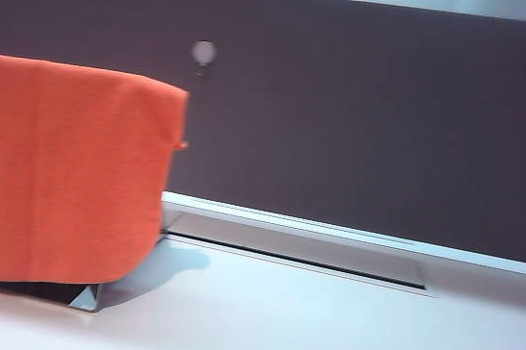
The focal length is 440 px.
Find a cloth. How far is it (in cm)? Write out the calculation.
Location: (37, 168)
Opposite edges: (38, 281), (51, 62)
Span in pixels = sqrt((51 - 38)^2 + (281 - 62)^2) = 219 px
Physical span ≈ 21.6 cm
Distance = focal length * physical span / span in pixels = 440 * 21.6 / 219 = 43.4 cm
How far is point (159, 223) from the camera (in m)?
0.473
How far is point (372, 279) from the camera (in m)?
0.592
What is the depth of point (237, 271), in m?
0.559
